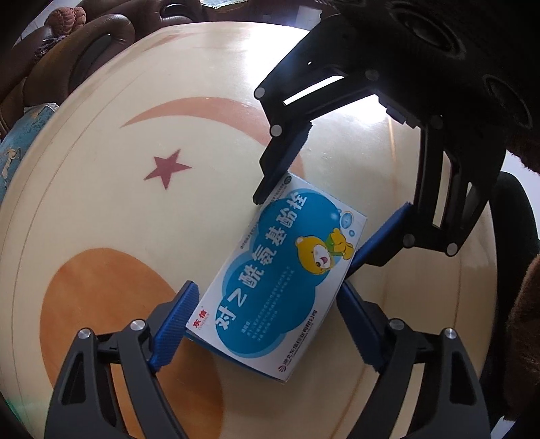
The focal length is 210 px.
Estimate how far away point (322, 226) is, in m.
0.112
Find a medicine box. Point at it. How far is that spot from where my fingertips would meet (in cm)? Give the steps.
Where the fingertips would meet: pixel (267, 282), depth ≈ 13.1 cm
Medicine box: pixel (280, 284), depth ≈ 10.0 cm
Forward = object depth - fingertip depth = 10.0 - 13.1 = -3.1 cm
Right of the fingertips ≈ 0.7 cm
Down from the fingertips ≈ -0.7 cm
Distance = √(forward² + right² + down²) = √((-3.1)² + 0.7² + (-0.7)²) = 3.3 cm
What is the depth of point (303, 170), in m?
0.155
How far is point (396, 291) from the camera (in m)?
0.127
